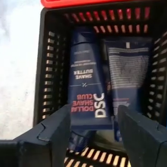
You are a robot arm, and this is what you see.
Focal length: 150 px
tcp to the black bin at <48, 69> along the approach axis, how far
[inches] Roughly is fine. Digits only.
2

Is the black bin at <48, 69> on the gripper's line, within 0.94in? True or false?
false

